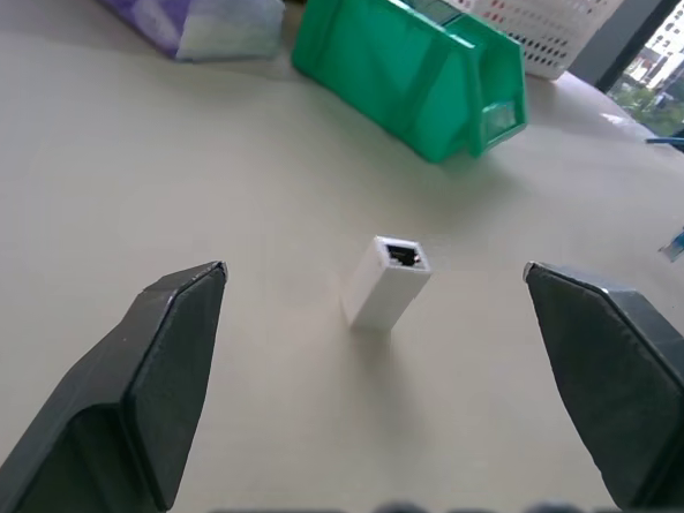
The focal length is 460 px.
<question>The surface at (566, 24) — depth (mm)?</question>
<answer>Around 607 millimeters.</answer>
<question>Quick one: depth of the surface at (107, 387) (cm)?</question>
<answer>Around 6.1 centimeters.</answer>
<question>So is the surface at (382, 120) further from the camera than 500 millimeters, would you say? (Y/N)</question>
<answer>N.</answer>
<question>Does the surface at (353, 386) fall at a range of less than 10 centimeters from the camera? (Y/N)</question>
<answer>N.</answer>
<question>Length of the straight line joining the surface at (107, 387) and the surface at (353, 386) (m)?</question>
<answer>Around 0.114 meters.</answer>
